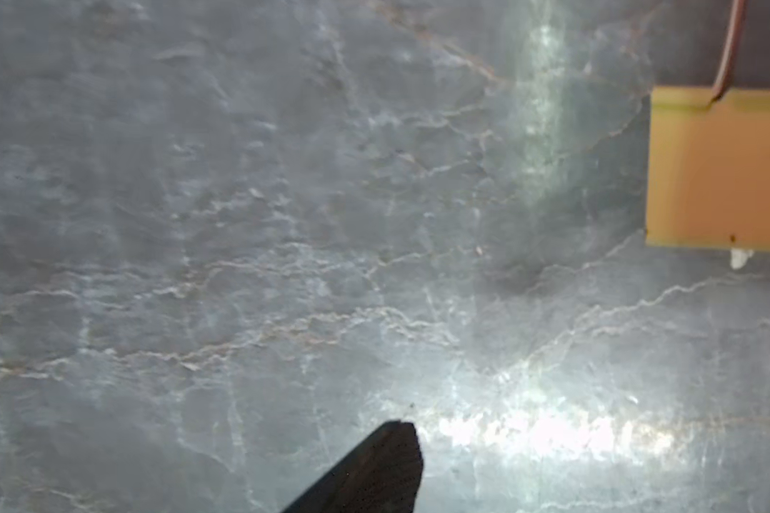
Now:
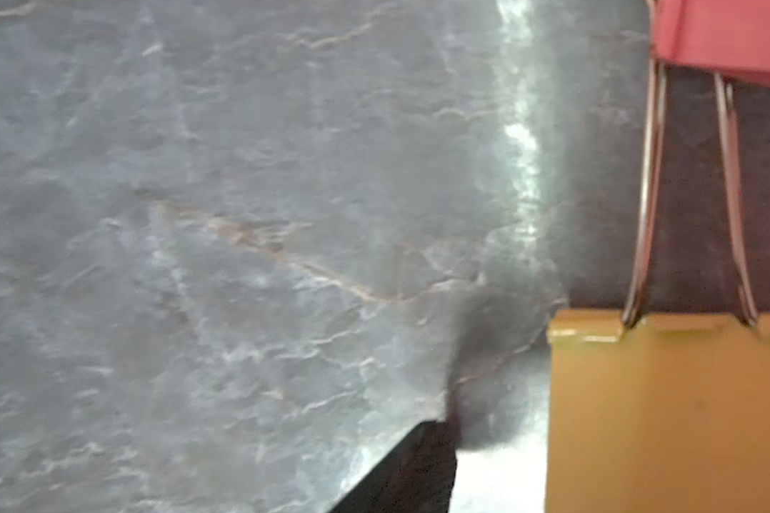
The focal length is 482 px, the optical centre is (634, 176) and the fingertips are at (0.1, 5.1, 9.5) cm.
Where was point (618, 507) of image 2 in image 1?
[705, 222]
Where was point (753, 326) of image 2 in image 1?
out of view
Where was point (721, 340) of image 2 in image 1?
out of view
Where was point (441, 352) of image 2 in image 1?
[549, 130]
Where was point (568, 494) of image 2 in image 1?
[665, 211]
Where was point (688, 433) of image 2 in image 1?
[764, 176]
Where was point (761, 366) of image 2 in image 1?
out of view
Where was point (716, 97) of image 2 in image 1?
out of view
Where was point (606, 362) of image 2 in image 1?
[696, 121]
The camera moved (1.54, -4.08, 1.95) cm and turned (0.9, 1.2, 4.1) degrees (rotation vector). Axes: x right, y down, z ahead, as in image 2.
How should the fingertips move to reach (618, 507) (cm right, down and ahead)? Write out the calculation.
Same point in image 1: (705, 222)
Lens distortion: small
With the camera's turn undone = (705, 222) rotated by (-0.9, -1.2, -4.1) degrees = (698, 225)
Parallax in y = 225 - 507 = -282 px
Pixels from centre = 225 - 176 = 49 px
Depth = (focal length * move down - pixels from centre * move ahead) / parallax = (482 * (-4.08) - 49 * 1.95) / (-282) = (-1966.56 - 95.55) / (-282) = -2062.11 / (-282) = 7.3 cm
Right of the camera ~ -0.2 cm
Down from the camera ~ 4.7 cm
From the fingertips = (right, down, depth) - fingertips = (-0.2, 4.7, 7.3) - (0.1, 5.1, 9.5) = (-0.3, -0.4, -2.2) cm
Would the fingertips close on that exact spot? maybe
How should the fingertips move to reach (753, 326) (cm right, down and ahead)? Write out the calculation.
Same point in image 1: out of view, so can't triangulate
Estimated depth ~ 8.5 cm
Right of the camera ~ 2.1 cm
Down from the camera ~ 2.5 cm
From the fingertips = (right, down, depth) - fingertips = (2.1, 2.5, 8.5) - (0.1, 5.1, 9.5) = (2.0, -2.6, -1.0) cm
Would the fingertips close on that exact spot? no
